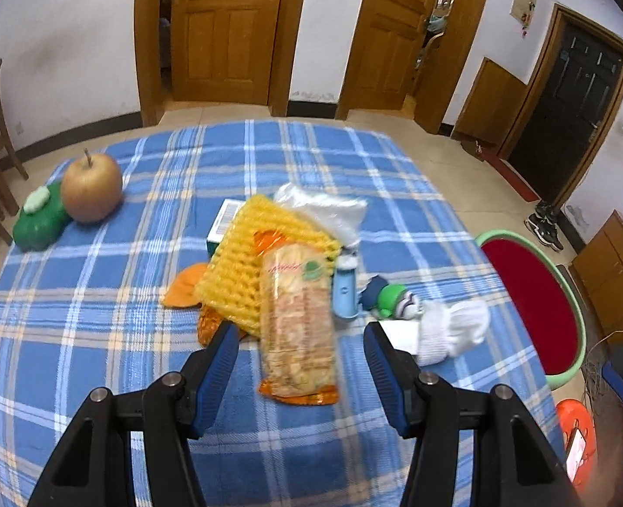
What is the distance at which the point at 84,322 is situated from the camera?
142 millimetres

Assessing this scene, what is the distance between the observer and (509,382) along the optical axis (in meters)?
0.169

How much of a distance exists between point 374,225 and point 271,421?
0.639 ft

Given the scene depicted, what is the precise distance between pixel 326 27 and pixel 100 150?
158.4 centimetres

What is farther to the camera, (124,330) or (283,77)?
(283,77)

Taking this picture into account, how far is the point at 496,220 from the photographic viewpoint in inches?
53.31

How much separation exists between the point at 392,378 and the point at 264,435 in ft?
0.324

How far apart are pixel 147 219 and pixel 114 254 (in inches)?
1.87

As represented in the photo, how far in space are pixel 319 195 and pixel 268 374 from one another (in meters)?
0.127

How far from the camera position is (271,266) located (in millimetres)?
148

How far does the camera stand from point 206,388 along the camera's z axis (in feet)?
0.235

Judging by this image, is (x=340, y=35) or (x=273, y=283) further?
(x=340, y=35)

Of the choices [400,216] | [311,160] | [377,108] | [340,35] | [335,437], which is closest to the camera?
[335,437]

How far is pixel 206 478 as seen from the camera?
0.104 m

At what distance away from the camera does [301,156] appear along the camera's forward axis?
12.31 inches

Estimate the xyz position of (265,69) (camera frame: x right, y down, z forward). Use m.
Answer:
(-0.306, -1.273, 1.520)

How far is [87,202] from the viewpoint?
0.173 m

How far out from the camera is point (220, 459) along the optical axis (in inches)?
4.48

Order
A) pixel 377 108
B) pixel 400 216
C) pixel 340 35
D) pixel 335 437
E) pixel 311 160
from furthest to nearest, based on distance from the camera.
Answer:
pixel 377 108
pixel 340 35
pixel 311 160
pixel 400 216
pixel 335 437

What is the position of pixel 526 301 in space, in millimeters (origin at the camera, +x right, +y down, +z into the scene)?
(384, 83, 359)

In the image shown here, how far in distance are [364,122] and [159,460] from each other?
2.096m

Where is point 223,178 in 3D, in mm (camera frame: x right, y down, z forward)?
(-93, -80, 267)

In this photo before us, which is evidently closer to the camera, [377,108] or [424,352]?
[424,352]
